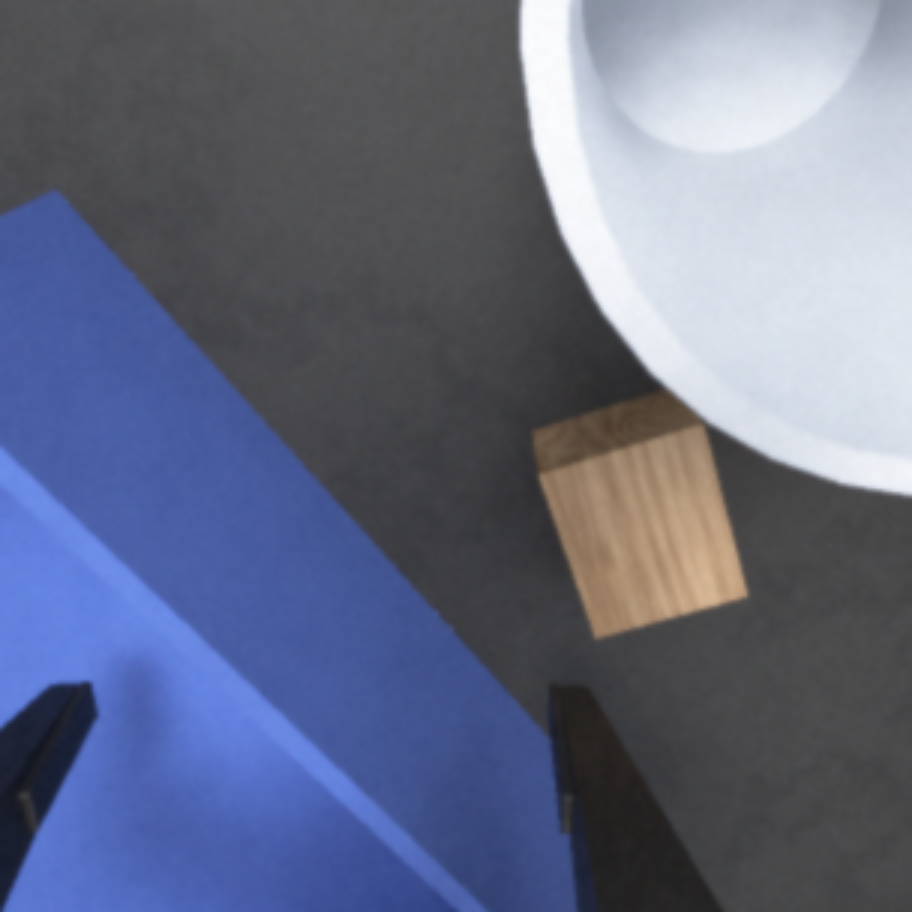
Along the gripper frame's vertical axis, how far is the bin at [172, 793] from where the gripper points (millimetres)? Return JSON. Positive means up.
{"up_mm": -51}
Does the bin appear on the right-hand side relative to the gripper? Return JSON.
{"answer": false}
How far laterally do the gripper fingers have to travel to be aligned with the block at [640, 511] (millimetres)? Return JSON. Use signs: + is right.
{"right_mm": 59}
